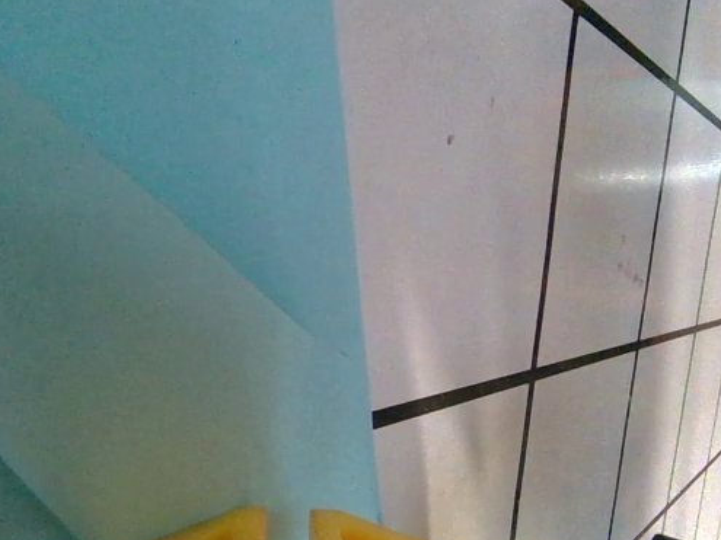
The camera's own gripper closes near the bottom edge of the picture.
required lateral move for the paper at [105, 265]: Left
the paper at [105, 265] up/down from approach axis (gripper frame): Up: 47 millimeters
